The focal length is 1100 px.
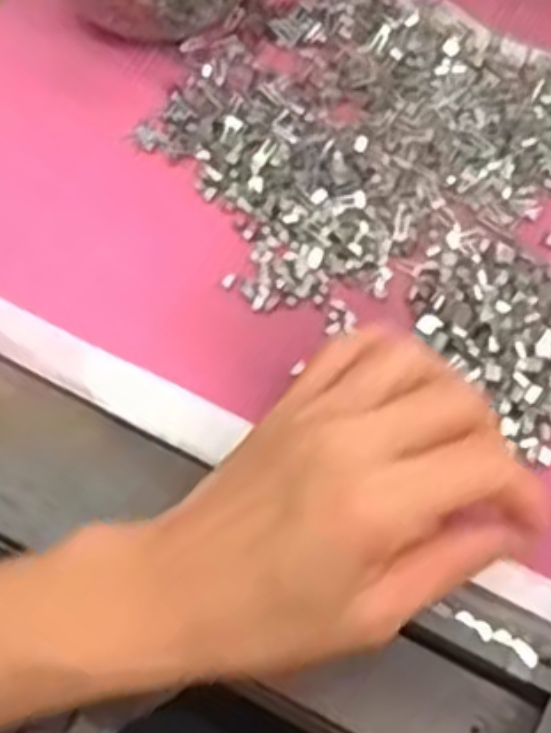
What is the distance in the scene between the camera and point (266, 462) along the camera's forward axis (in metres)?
0.34

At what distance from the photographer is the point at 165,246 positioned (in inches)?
17.97

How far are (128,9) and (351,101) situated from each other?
100 mm

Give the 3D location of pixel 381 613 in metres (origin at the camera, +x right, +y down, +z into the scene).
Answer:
(0.033, 0.076, 0.342)

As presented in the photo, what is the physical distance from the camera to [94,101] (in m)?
0.48

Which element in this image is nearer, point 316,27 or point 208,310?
point 208,310

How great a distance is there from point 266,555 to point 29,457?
153 mm

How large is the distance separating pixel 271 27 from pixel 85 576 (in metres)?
0.27

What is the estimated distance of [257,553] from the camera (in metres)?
0.32

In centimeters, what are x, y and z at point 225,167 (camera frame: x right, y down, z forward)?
(-2.0, -8.4, 46.5)

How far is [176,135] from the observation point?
0.47 meters

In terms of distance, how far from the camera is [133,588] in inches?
13.35

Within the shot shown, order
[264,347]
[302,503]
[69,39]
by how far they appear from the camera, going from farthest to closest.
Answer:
[69,39], [264,347], [302,503]

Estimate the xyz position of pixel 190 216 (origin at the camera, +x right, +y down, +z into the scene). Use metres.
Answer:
(-0.035, -0.062, 0.461)

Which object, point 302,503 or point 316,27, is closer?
point 302,503

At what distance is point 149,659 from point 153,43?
0.28m

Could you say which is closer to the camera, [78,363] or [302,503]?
[302,503]

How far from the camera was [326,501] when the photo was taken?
322mm

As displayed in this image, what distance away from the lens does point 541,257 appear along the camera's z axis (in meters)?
0.44

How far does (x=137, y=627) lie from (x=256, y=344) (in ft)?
0.46

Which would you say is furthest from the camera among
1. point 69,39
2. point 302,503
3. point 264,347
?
point 69,39

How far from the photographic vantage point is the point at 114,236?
1.503ft

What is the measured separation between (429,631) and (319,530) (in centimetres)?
8.1
